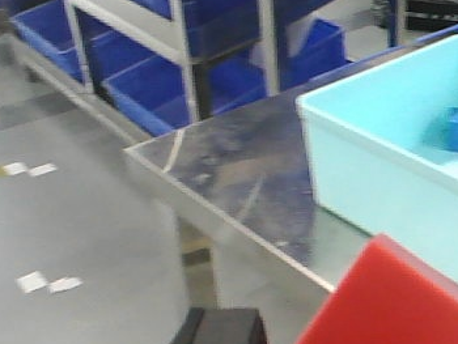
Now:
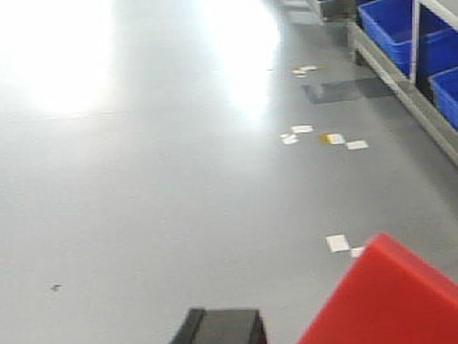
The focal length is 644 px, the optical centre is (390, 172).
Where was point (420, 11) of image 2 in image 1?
[75, 13]
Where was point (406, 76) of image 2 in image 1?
[82, 85]
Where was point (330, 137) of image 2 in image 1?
[7, 168]
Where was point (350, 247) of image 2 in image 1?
[47, 283]
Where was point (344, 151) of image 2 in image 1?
[28, 179]
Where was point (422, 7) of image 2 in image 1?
[75, 8]
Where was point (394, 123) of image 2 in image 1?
[84, 137]
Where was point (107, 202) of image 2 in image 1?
out of view
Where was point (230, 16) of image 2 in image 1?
out of view
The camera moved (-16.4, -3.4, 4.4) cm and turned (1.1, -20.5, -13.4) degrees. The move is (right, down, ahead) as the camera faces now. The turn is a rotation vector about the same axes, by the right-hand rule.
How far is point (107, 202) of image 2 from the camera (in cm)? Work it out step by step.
In image 1: out of view, so can't triangulate
Depth by eye ≈ 184.2 cm
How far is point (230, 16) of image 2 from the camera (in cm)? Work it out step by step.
In image 1: out of view, so can't triangulate
Depth by eye ≈ 314.4 cm
